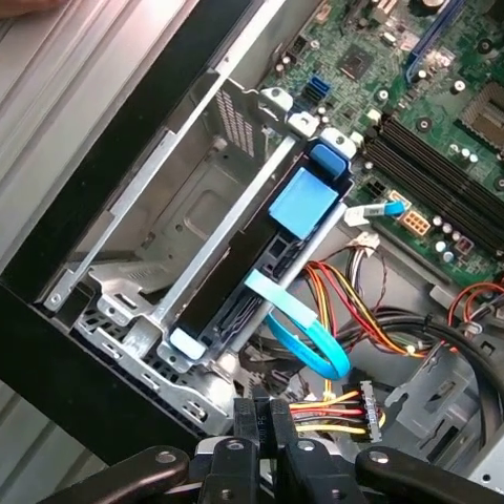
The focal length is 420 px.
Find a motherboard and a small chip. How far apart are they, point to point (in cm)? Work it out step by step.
Motherboard: at (443, 88), depth ≈ 31.6 cm
Small chip: at (357, 60), depth ≈ 31.7 cm
Offset in the image plane ≈ 6.9 cm
Depth offset = 31.7 - 31.6 = 0.1 cm
Straight-line distance = sqrt(offset in the image plane^2 + depth offset^2) = sqrt(6.9^2 + 0.1^2) = 6.9 cm
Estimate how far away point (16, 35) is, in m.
0.351
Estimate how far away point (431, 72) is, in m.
0.316
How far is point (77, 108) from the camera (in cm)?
35.2
